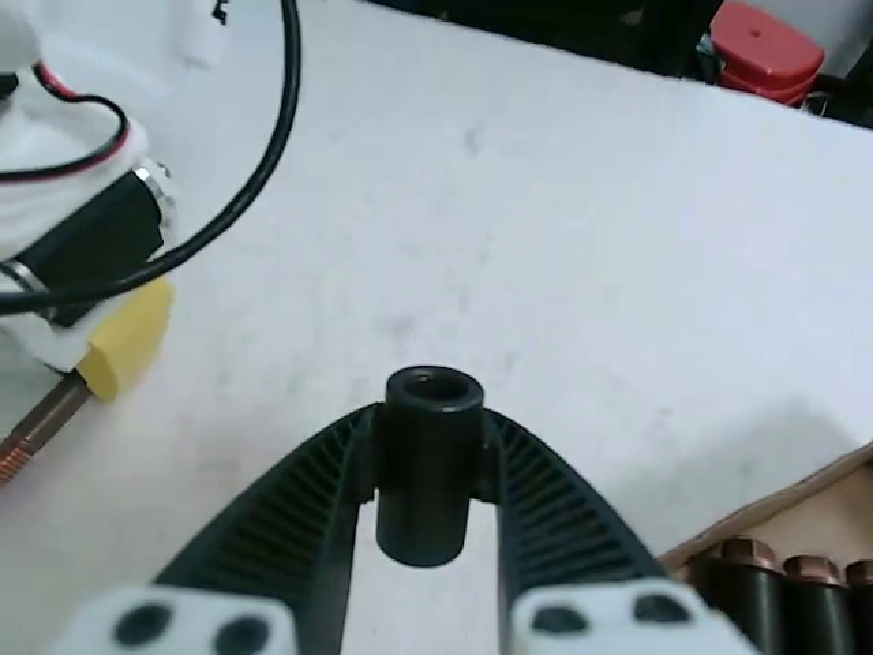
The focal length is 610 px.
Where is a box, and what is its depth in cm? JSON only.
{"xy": [772, 524], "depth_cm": 22.0}
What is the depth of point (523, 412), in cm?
22.5
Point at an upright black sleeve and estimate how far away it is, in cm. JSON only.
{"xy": [433, 471], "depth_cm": 12.0}
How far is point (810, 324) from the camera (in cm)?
28.0
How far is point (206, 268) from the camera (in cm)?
24.0
